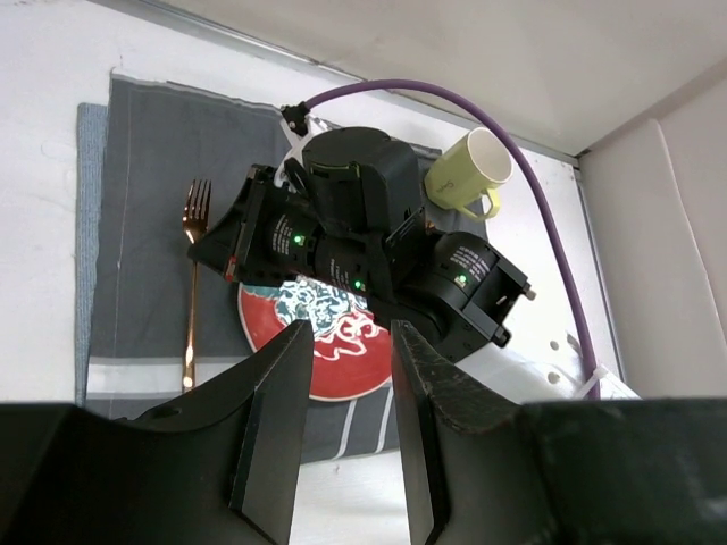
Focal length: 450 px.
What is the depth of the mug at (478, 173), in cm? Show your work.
True size ≈ 9.7 cm
Opposite edges: (438, 159), (503, 182)
Apparent size = √((503 − 438)² + (182 − 159)²) = 69 px
Depth = focal length × true size ÷ apparent size = 450 × 9.7 ÷ 69 = 63.3 cm
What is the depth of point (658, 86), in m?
0.76
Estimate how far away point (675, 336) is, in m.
0.76
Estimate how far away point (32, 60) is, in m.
0.44
